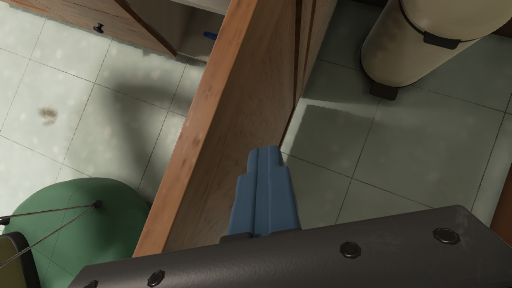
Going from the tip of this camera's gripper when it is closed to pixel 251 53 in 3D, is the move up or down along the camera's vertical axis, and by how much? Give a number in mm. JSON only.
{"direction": "up", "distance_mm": 76}

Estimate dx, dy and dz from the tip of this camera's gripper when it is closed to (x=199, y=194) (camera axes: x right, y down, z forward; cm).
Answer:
(-4.8, 2.6, 1.4)

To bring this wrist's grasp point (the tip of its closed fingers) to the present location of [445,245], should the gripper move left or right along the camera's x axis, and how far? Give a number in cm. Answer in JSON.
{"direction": "right", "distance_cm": 3.3}

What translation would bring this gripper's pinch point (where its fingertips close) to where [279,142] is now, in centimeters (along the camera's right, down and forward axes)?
(7.2, -1.6, 62.1)

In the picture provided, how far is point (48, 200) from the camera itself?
79.7 cm

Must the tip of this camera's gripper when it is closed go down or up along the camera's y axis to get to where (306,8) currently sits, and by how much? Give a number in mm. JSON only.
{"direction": "up", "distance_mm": 196}

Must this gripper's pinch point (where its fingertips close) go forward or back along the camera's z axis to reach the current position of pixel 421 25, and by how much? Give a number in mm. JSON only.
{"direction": "forward", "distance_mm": 372}

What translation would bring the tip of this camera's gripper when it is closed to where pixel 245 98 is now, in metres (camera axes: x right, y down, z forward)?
(-0.016, -0.048, 0.039)

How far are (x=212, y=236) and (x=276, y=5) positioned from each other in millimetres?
265

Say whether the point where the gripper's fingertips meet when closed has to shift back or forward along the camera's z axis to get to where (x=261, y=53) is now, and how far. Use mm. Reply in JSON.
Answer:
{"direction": "forward", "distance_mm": 37}

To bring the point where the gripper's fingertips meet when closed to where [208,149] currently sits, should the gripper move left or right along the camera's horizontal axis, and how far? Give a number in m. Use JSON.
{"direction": "left", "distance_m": 0.039}

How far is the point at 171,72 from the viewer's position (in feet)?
3.309

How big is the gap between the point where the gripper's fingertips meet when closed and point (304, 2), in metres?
0.236

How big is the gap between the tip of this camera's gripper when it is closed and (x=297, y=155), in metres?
0.760

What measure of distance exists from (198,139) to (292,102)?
599mm

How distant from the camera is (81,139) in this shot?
1.049m

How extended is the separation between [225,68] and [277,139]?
0.533 meters

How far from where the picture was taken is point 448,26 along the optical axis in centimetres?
50.4

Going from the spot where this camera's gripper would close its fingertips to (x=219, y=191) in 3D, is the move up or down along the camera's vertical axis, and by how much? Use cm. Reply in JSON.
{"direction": "down", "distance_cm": 4.1}

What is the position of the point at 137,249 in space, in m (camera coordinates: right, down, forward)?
(-0.073, 0.065, 0.142)
